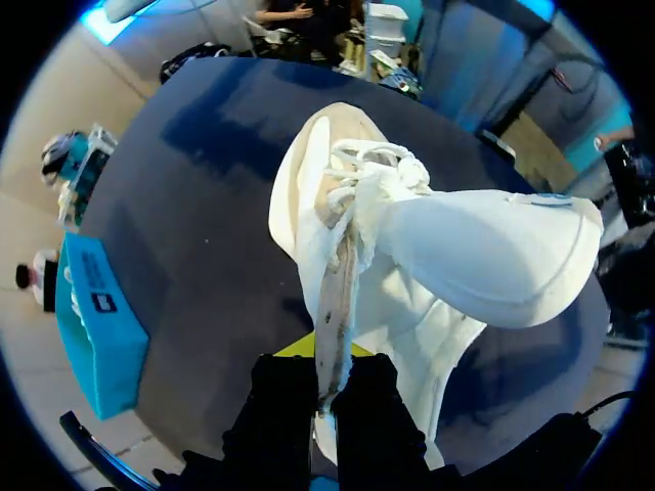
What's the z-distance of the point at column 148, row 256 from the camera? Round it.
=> ~0.32 m
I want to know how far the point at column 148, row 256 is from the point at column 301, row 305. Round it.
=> ~0.32 m
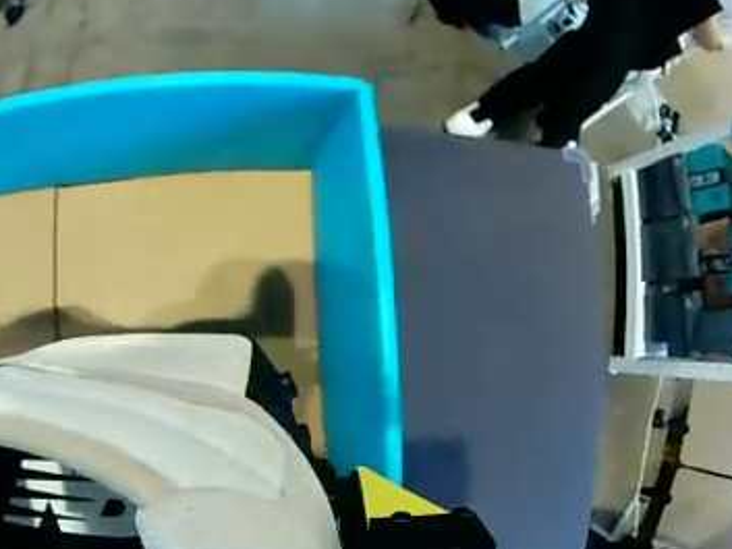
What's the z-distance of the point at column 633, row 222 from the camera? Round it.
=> ~1.40 m
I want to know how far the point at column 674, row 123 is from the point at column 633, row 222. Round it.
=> ~0.85 m
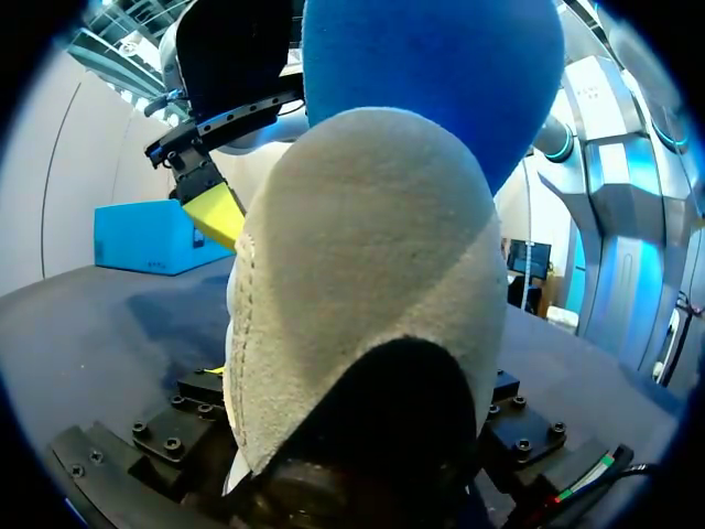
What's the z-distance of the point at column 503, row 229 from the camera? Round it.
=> ~2.25 m
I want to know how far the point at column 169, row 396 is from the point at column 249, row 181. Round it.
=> ~2.71 m
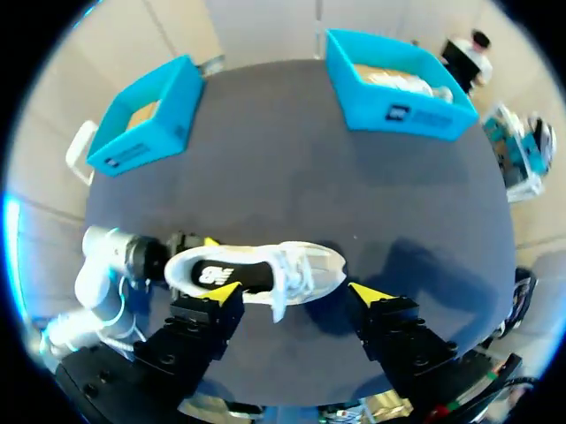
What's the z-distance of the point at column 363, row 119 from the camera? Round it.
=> ~0.35 m
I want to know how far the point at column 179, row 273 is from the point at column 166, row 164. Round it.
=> ~0.31 m
